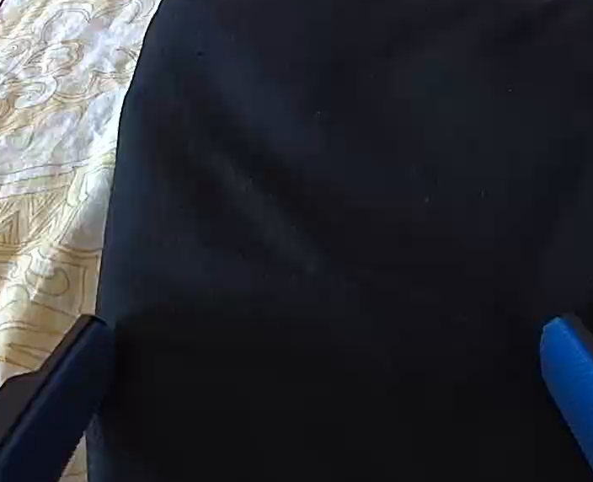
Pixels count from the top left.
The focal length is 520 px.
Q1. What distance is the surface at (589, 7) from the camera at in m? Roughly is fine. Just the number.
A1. 0.17

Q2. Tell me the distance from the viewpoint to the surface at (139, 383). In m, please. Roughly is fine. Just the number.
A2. 0.11

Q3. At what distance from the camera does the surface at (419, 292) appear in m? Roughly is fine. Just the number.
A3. 0.12

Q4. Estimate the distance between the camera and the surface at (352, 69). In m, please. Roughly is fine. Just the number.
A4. 0.15

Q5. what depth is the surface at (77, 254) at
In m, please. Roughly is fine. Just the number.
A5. 0.15

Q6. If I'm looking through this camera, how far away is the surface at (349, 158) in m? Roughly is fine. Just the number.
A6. 0.14

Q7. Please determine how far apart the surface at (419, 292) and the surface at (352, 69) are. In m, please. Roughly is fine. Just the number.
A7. 0.07

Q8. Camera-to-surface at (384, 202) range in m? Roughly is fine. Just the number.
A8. 0.13

